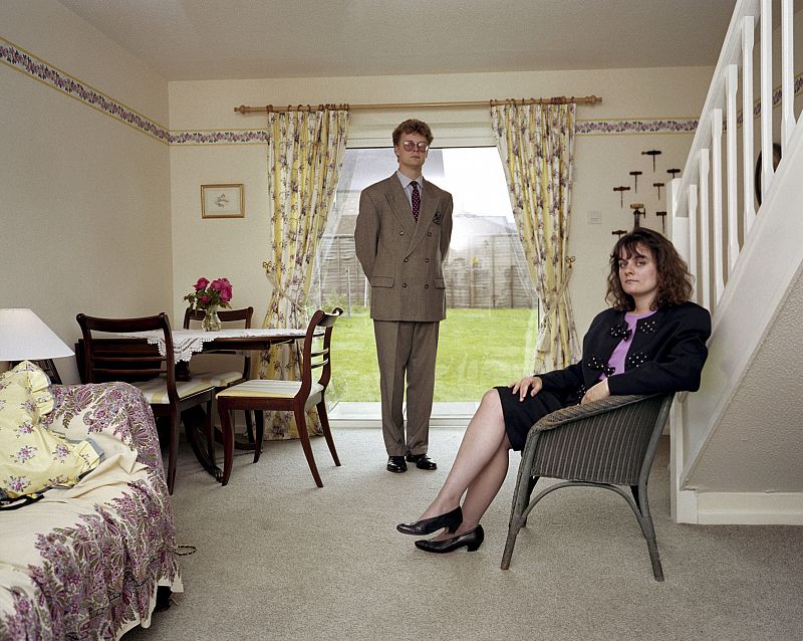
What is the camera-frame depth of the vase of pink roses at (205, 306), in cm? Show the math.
Edge pixels: (207, 278), (207, 330)
True size across the line of sight ≈ 29.0 cm
Size in pixels = 330 - 278 = 52 px
Focal length ≈ 760 px
Distance from the camera = focal length * true size / size in pixels = 760 * 29.0 / 52 = 423.8 cm
